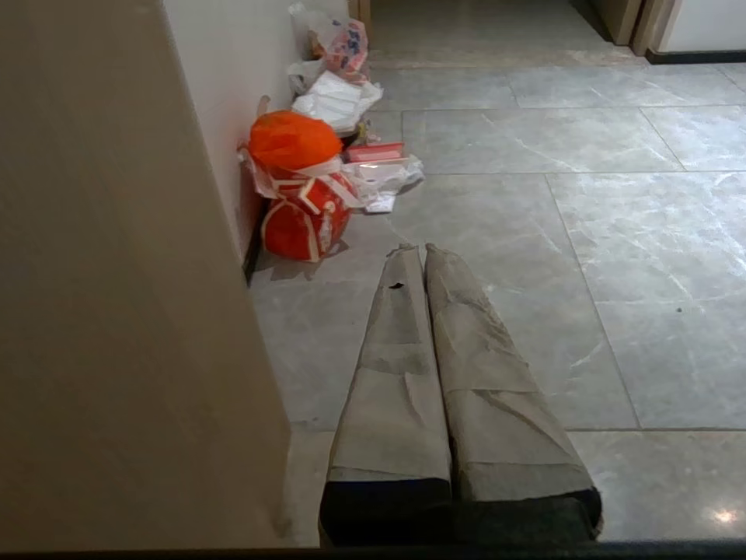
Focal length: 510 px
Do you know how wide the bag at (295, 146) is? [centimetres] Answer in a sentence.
The span of the bag at (295, 146) from edge to edge is 19.7 centimetres.
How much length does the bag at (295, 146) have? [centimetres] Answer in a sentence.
At full length, the bag at (295, 146) measures close to 33.8 centimetres.
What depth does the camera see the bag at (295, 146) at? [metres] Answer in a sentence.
In this image, the depth of the bag at (295, 146) is roughly 1.031 metres.
